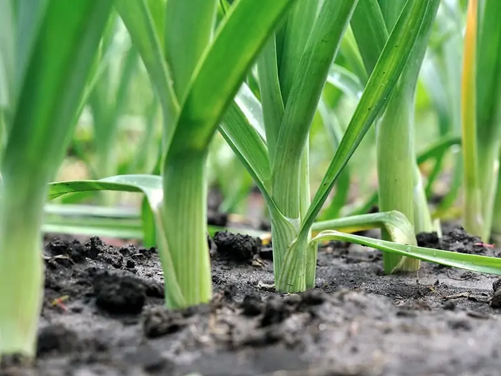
2 cm of clearance, enough for the soil clod near (119, 293)? Yes or no? Answer: No.
From this photo, how wide is the plant stem near (397, 165)? Tell me briefly. Answer: The real width of the plant stem near (397, 165) is roughly 2.8 cm.
I'd like the distance from the camera to the plant stem near (397, 165). Tell me briefly. Answer: In camera coordinates, the plant stem near (397, 165) has a depth of 72.1 cm.
